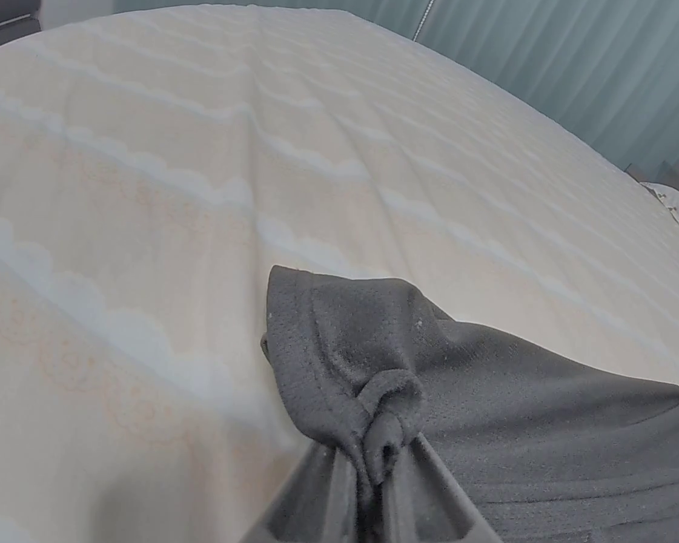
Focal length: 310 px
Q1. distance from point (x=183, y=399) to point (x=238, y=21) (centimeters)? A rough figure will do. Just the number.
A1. 55

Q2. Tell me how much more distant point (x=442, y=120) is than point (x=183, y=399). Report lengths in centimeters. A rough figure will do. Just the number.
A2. 26

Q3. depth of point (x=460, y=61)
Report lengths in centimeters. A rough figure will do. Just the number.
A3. 114

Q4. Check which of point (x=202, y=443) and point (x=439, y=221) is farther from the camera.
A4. point (x=439, y=221)

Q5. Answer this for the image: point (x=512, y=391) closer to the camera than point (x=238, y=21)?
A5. yep

